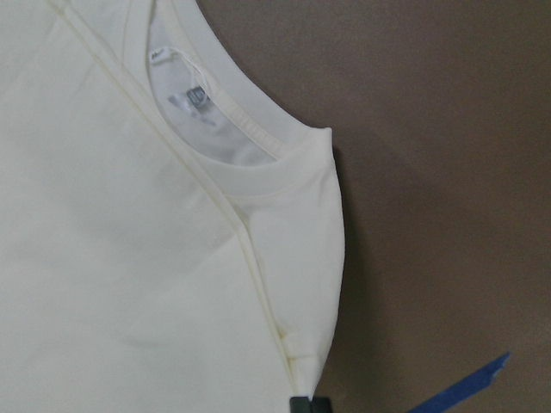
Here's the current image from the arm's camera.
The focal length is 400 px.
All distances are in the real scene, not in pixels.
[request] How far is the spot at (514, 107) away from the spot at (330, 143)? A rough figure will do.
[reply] about 11 centimetres
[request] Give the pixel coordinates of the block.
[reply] I don't see the block anywhere in the frame.
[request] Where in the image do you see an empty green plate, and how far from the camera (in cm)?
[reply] I'd need a view that shows the empty green plate, and this one doesn't.
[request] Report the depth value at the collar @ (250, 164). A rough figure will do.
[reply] about 25 centimetres
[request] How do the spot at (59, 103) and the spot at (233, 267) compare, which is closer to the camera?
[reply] the spot at (233, 267)
